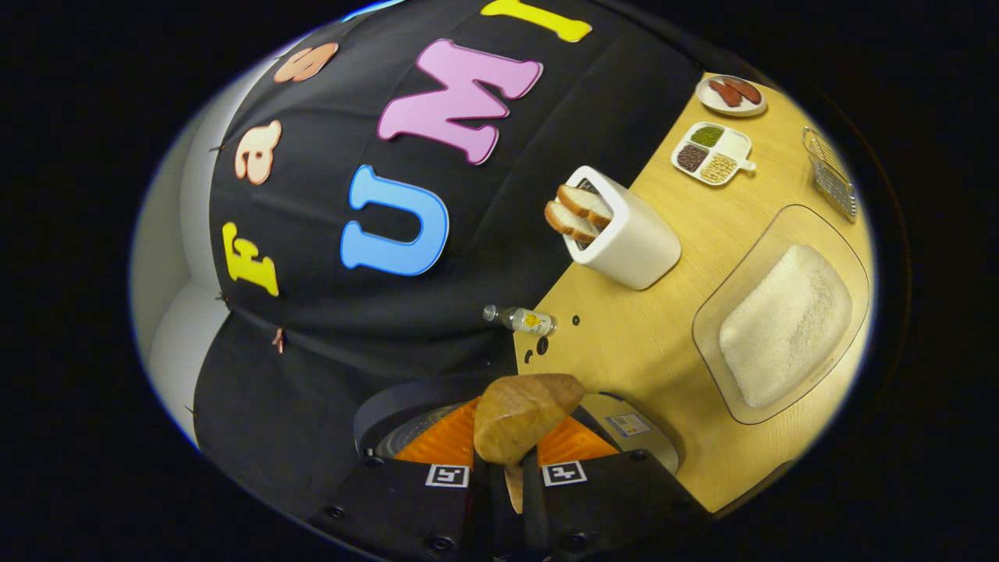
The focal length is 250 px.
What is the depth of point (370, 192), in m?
0.483
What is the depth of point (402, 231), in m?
0.558
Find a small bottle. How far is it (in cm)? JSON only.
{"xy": [519, 318], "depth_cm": 60.6}
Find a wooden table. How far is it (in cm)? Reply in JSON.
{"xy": [624, 343], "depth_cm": 42.0}
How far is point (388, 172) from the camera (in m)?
0.464
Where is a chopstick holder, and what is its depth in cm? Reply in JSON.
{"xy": [632, 242], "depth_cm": 30.7}
